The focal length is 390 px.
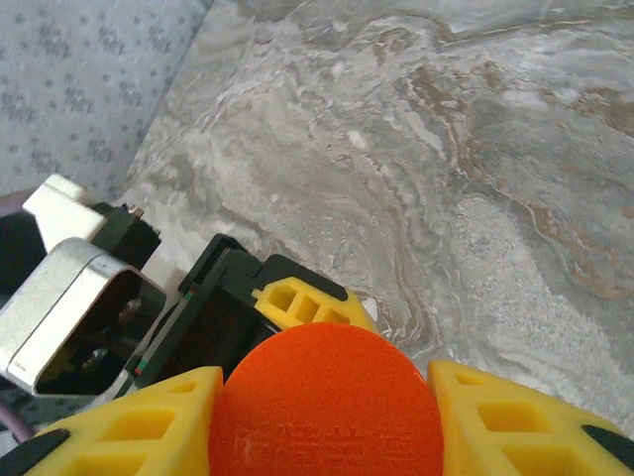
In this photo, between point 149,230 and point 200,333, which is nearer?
point 149,230

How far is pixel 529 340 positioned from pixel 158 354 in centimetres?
23.7

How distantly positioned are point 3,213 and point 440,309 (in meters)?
0.275

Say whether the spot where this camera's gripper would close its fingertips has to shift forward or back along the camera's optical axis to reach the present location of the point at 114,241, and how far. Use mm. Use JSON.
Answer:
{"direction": "forward", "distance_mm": 33}

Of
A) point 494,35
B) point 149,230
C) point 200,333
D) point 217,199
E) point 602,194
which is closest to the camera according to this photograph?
point 149,230

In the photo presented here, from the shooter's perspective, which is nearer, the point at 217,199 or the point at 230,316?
the point at 230,316

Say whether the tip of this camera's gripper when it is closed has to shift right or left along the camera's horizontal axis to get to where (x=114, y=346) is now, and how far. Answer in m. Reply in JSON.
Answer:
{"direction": "left", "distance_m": 0.069}

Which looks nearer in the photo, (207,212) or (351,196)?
(351,196)

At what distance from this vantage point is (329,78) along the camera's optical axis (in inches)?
18.20

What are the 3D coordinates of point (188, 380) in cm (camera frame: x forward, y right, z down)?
(8.3, -2.8, 3.1)

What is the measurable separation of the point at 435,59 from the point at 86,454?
41.9 cm

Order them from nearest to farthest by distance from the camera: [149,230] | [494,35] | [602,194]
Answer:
1. [149,230]
2. [602,194]
3. [494,35]

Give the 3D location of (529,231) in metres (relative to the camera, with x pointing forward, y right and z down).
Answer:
(0.287, 0.158, -0.005)

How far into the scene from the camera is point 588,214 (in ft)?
0.884

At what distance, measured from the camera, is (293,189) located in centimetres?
43.4

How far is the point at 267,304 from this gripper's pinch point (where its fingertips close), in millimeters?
71

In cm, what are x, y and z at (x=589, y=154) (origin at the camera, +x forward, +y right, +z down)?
(28.2, 20.0, -6.2)

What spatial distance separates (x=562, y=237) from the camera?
274 millimetres

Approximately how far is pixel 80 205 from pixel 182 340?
0.225ft

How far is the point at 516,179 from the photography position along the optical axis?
0.305 meters

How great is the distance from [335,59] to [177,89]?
1.086 ft

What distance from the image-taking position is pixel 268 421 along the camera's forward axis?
7.7cm

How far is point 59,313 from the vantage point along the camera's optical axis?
0.349 feet

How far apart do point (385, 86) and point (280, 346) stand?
0.383 meters

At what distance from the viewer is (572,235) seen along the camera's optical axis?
0.271 m

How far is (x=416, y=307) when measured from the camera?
31.5 centimetres

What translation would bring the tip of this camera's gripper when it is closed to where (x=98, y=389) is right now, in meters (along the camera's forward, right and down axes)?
(0.036, -0.075, 0.016)
